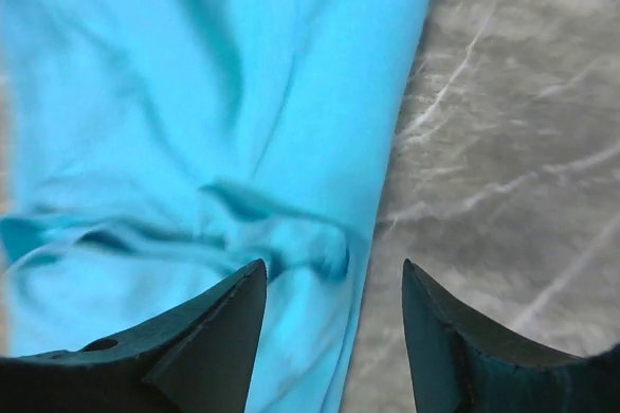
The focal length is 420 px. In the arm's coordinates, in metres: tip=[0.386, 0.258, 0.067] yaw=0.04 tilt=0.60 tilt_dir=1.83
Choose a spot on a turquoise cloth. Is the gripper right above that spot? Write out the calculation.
Turquoise cloth: pixel (203, 113)
Spot straight below the gripper: (351, 231)
Offset right in the picture ≈ -0.069 m
Offset up in the picture ≈ 0.053 m
Picture right, in the arm's axes = (cos(yaw), sin(yaw)) = (cos(0.04), sin(0.04)) = (0.999, 0.040)
Picture up, in the arm's axes = (-sin(yaw), cos(yaw)) = (-0.040, 0.999)
Move = offset right · picture right + offset up · picture up = -0.069 · (0.999, 0.040) + 0.053 · (-0.040, 0.999) = (-0.071, 0.050) m
New position = tip + move = (0.386, 0.258) + (-0.071, 0.050) = (0.315, 0.308) m
Length of the move = √((-0.071)² + 0.050²) = 0.087 m
Lined up (within 0.02 m)? 0.087 ≥ 0.02, so no
